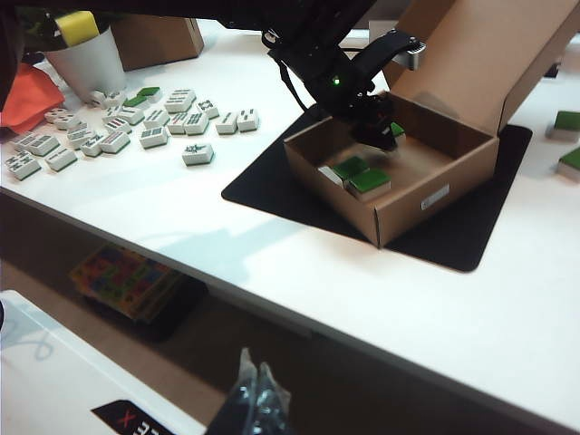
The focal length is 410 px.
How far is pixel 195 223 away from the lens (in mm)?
577

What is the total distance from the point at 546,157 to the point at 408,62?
0.23 m

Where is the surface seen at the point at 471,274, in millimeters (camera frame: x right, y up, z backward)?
(183, -60, -429)

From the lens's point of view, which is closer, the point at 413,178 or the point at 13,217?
the point at 413,178

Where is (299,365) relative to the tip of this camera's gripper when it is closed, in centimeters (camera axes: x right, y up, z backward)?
(2.2, -41.0, -113.9)

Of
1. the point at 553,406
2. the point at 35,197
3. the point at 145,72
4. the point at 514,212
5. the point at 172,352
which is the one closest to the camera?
the point at 553,406

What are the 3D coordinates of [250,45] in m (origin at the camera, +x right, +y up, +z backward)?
(-0.114, 0.437, -1.059)

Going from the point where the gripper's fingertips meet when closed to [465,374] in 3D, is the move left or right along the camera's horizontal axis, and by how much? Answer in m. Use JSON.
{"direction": "right", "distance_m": 0.155}

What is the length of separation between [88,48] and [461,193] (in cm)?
81.1

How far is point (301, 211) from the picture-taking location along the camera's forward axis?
1.804 ft

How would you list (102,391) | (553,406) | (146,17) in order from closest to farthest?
(553,406)
(102,391)
(146,17)

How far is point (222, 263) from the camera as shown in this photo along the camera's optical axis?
0.51 m

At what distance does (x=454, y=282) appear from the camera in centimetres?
42.6

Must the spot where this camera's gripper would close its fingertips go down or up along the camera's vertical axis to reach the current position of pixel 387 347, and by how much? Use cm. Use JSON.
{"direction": "down", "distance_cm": 8.6}

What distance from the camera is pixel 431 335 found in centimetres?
38.8

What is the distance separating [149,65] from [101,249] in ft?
2.38

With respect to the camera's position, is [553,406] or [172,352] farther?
[172,352]

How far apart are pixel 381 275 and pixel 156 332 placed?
1.11 m

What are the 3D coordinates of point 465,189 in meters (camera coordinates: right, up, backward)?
(0.208, 0.032, -0.506)

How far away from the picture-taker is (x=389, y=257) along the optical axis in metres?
0.47

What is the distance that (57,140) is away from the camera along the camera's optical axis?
811 millimetres

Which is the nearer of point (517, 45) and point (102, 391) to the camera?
point (102, 391)

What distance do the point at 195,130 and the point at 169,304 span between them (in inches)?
31.59

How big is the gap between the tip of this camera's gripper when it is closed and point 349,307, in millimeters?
342

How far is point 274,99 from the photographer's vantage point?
814mm

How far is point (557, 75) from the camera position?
679mm

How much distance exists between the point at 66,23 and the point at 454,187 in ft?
2.69
